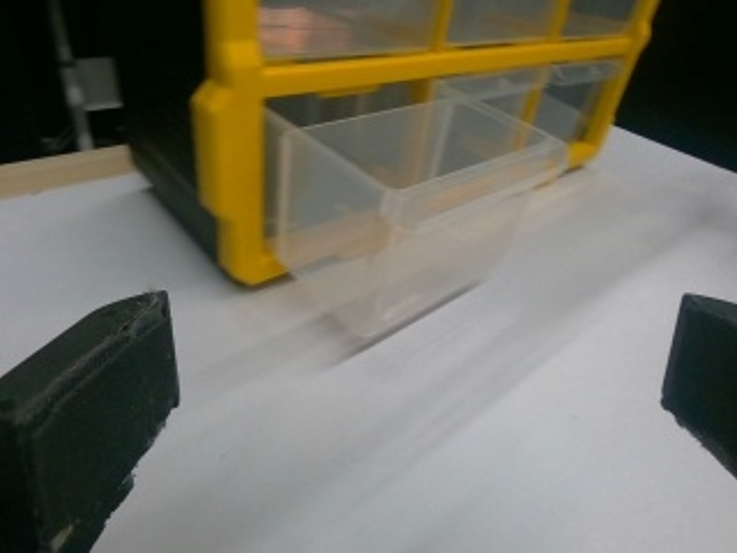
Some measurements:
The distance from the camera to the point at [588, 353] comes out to 10.9 in.
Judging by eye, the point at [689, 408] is 3.3 in from the camera.
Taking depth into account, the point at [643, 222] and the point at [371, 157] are 10.8 in apart.
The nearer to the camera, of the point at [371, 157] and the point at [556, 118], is the point at [371, 157].
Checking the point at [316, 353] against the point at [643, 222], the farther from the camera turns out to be the point at [643, 222].
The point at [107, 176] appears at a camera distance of 14.7 in.
